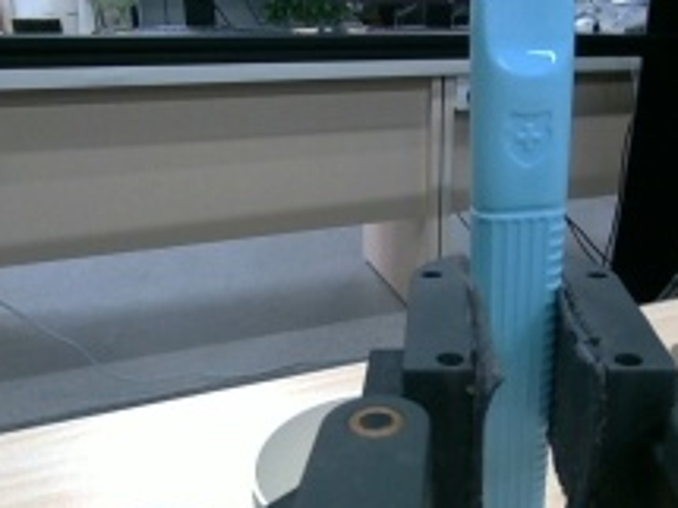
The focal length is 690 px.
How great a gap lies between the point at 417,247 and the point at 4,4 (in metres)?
1.157

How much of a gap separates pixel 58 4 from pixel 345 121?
704mm

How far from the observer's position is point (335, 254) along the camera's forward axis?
247.0cm

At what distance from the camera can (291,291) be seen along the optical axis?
2189 millimetres

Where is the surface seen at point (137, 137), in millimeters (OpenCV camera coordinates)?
(-414, -244, 1527)

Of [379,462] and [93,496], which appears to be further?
[93,496]

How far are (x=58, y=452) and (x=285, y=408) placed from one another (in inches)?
4.77

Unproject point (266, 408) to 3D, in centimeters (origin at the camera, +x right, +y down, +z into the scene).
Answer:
(-4.2, 9.3, 42.1)

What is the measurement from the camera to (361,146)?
1646 millimetres

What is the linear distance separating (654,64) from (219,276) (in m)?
1.520

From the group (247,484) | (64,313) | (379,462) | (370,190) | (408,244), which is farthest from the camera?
(64,313)

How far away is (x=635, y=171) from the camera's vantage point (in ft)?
4.598

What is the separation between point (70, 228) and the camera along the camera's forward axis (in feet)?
5.131

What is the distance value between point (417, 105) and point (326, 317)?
69.8cm

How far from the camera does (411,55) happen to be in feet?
3.608

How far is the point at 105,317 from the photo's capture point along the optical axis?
6.888ft

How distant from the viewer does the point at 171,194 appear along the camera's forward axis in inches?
62.34

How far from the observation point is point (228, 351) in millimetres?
1862

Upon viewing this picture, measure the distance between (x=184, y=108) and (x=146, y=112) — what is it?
0.245ft

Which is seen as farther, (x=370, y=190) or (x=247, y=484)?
(x=370, y=190)

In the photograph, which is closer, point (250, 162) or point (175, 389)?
point (250, 162)

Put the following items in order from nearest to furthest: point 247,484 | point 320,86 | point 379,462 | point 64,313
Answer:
point 379,462
point 247,484
point 320,86
point 64,313

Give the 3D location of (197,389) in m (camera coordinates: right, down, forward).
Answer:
(-0.331, 0.326, 1.712)
